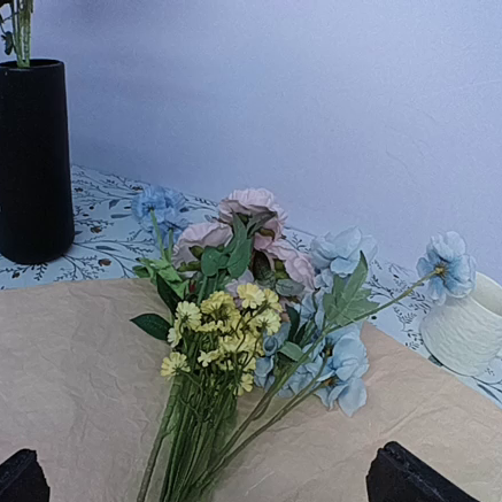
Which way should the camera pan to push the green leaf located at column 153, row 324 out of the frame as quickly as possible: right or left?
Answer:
right
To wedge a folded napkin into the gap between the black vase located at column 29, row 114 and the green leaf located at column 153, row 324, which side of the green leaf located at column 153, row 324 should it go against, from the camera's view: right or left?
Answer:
left
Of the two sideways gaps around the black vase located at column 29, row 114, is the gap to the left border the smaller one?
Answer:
yes
